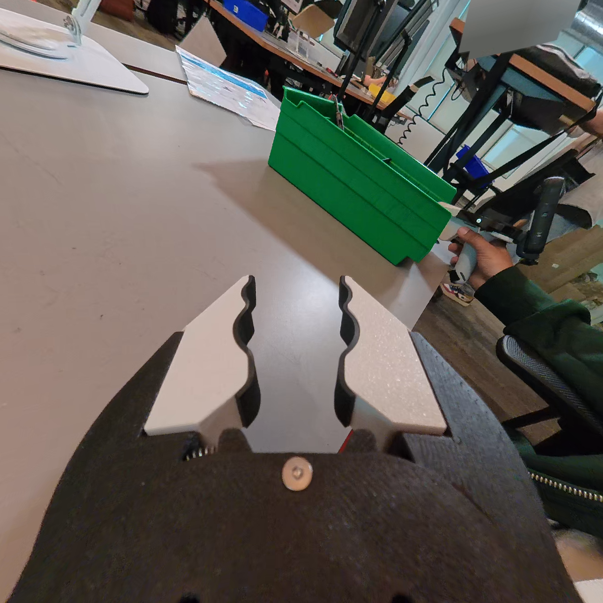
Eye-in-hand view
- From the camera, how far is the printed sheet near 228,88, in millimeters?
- 576 mm.
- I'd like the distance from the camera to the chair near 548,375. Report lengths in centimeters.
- 34.6 cm.
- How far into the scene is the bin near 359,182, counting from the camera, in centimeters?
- 35.1 cm.
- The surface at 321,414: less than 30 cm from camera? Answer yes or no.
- Yes.
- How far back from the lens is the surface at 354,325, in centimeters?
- 9.8 cm.
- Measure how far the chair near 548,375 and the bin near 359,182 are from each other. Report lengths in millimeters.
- 370 mm.
